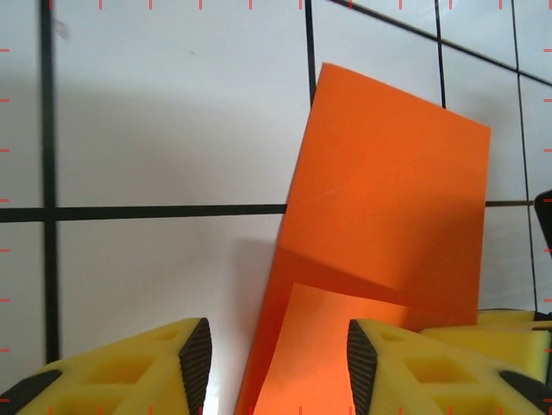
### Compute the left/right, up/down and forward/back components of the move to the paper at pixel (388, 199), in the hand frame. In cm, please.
5.6 cm right, 0.0 cm up, 8.9 cm forward

